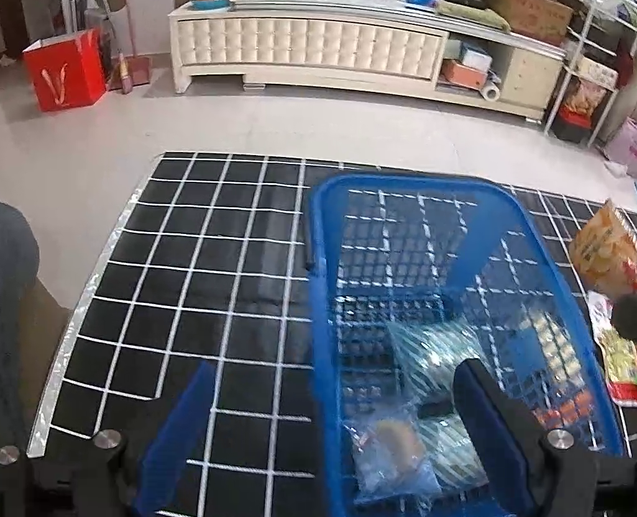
the point at (488,298) camera distance - 31.0 centimeters
closer one (the point at (253,373), the point at (486,384)) - The point at (486,384)
viewer distance to the point at (435,350) - 29.0 centimeters
